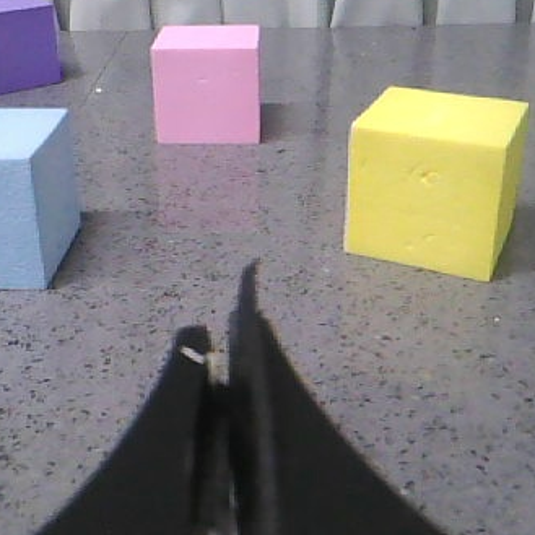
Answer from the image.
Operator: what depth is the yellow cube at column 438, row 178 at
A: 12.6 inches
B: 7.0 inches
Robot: A
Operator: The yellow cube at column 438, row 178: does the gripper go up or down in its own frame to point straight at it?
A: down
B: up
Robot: A
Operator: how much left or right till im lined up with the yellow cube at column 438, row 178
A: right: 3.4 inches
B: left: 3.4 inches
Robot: A
